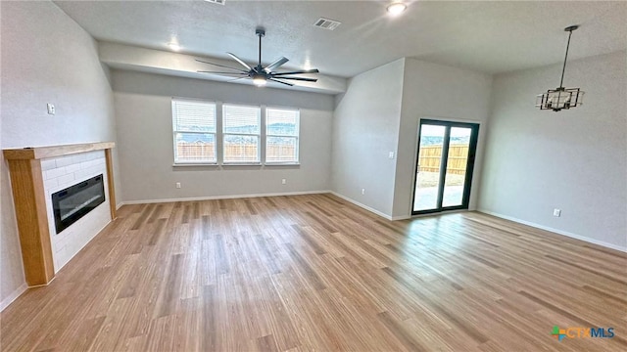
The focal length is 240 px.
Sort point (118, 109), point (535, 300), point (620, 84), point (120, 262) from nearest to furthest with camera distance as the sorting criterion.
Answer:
point (535, 300) < point (120, 262) < point (620, 84) < point (118, 109)

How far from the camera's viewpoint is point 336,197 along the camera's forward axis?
654 cm

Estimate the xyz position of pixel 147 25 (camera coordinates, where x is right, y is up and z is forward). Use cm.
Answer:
(-235, 213, 344)

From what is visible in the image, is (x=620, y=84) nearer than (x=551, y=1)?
No

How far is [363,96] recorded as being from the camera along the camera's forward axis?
5.50 m

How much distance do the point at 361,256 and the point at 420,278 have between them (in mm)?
747

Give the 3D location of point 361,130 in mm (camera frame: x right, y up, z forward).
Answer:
(1108, 1062, 5660)

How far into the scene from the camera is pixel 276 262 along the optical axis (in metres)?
2.97

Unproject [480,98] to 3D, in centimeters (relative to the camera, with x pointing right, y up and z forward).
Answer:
(354, 165, 514)

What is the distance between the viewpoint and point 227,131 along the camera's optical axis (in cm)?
577

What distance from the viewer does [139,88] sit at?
16.3 feet

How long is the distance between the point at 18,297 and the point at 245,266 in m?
1.97

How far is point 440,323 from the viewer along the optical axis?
2047mm

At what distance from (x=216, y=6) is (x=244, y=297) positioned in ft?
10.6

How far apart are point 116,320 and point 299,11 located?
11.6 ft

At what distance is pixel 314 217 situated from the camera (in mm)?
4750

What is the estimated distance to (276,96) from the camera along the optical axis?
6094 mm

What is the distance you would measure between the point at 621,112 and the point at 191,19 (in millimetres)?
6298

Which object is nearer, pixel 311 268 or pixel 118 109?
pixel 311 268

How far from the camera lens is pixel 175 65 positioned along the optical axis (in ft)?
15.1

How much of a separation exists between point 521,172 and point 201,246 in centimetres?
597

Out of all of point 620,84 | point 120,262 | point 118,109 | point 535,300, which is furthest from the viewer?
point 118,109

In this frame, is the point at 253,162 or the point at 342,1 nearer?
the point at 342,1
